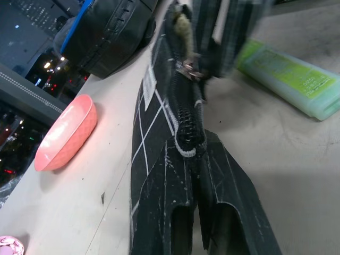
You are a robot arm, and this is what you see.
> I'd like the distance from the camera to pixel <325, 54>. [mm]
138
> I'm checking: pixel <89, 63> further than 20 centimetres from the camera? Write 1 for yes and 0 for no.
1
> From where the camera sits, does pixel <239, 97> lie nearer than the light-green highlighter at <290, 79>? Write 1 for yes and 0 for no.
0
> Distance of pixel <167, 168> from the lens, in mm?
68
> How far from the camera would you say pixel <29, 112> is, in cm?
79.1
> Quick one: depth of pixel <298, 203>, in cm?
10.2
